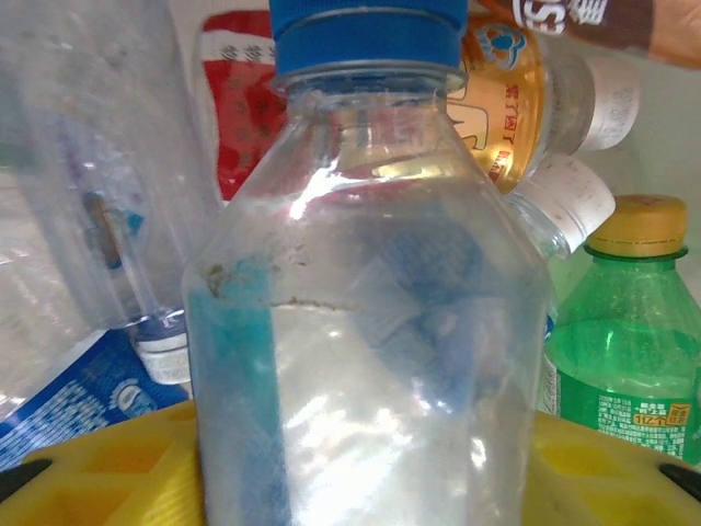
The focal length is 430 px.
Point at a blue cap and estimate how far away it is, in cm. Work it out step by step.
Location: (314, 32)
Opposite edges: (274, 37), (461, 37)
Apparent size = 461 - 274 = 187 px
Actual size: about 2.9 cm
Depth = focal length * actual size / apparent size = 430 * 2.9 / 187 = 6.7 cm
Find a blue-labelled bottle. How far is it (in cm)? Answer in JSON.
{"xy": [368, 285], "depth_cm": 5.4}
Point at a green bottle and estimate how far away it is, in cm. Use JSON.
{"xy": [624, 345], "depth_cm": 15.4}
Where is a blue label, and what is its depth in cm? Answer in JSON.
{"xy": [105, 389], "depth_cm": 13.9}
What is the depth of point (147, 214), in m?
0.126
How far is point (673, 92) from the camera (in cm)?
17.6
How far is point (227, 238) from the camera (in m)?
0.062
